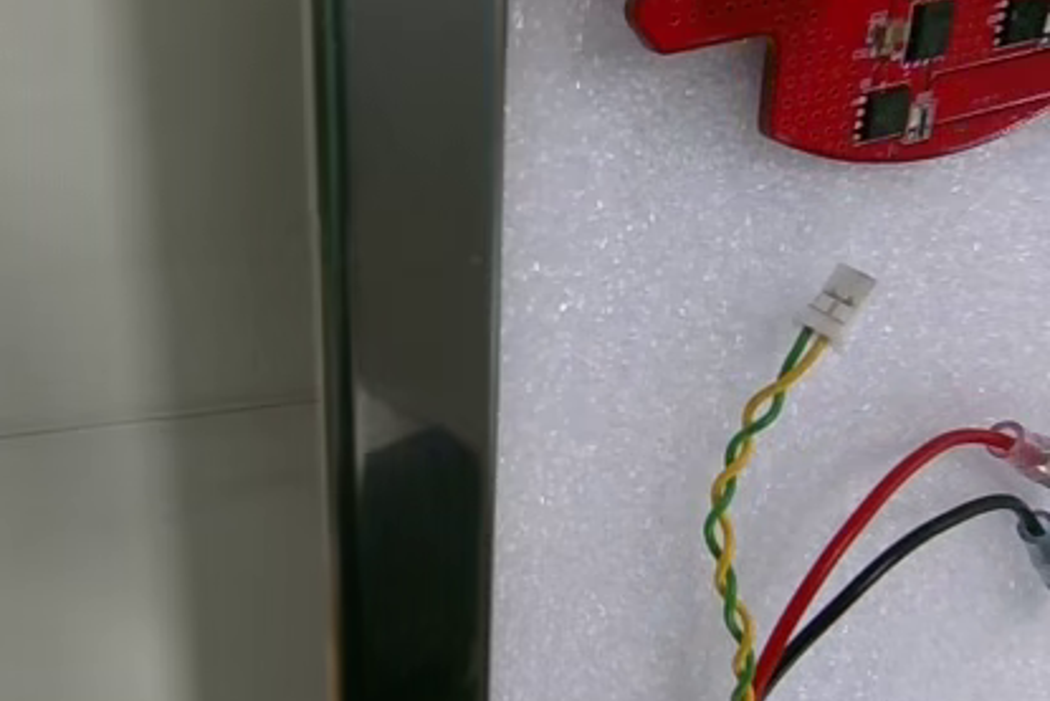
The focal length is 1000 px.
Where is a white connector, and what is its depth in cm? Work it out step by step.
Pixel: (846, 297)
Edge pixels: (818, 333), (858, 271)
Apparent size = √((858 − 818)² + (333 − 271)²) = 74 px
Physical size ≈ 1.0 cm
Depth = focal length × physical size / apparent size = 1000 × 1.0 / 74 = 13.5 cm
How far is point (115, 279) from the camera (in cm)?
10.5
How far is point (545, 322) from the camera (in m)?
0.130
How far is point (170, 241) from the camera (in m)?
0.106
